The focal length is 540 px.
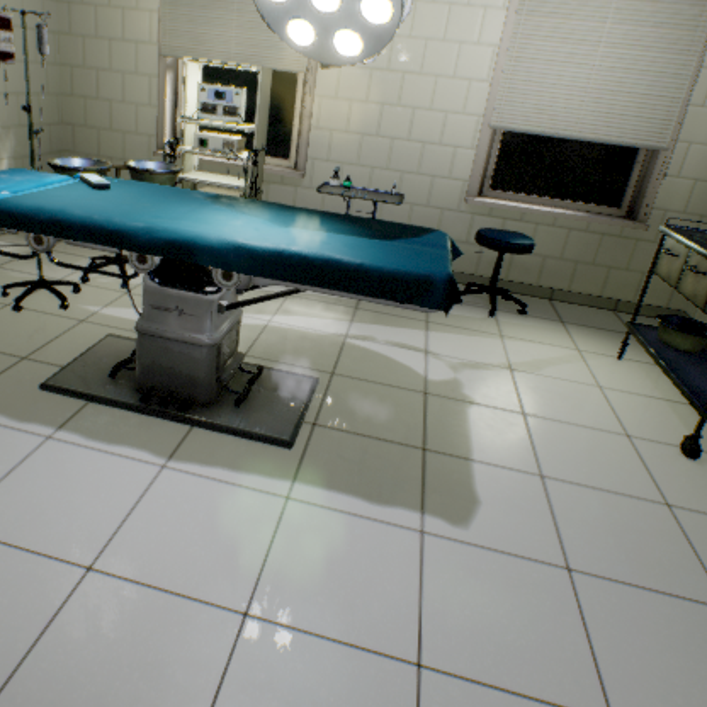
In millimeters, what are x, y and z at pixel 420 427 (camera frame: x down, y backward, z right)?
(330, -2668, 301)

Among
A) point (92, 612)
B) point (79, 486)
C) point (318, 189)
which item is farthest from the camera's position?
point (318, 189)

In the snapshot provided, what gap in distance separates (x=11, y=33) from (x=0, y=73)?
149 centimetres

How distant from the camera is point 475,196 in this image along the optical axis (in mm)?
4375

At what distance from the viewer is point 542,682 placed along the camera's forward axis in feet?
5.44

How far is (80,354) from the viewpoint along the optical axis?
2663mm

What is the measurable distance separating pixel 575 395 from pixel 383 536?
170 centimetres

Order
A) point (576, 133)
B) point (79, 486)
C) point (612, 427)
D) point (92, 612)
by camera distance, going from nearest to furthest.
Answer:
1. point (92, 612)
2. point (79, 486)
3. point (612, 427)
4. point (576, 133)

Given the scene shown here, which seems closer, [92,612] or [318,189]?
[92,612]

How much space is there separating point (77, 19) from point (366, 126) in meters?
2.63

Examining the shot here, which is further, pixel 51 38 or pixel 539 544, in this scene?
pixel 51 38

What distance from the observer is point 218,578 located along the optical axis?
173 centimetres

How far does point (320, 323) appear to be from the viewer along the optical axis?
3.54m

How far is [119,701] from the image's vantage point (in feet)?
4.53

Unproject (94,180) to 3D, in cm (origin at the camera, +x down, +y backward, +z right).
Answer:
(-79, -231, -119)

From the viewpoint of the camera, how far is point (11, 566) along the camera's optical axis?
5.33 feet

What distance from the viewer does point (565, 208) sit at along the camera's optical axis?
4.46 meters

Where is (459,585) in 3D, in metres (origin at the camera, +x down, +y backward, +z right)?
(0.73, -1.89, 0.33)

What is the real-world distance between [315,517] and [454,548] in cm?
50

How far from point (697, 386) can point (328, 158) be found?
3.00 meters

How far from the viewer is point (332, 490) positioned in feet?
7.14

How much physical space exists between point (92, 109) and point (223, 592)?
175 inches

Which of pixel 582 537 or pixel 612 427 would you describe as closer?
pixel 582 537
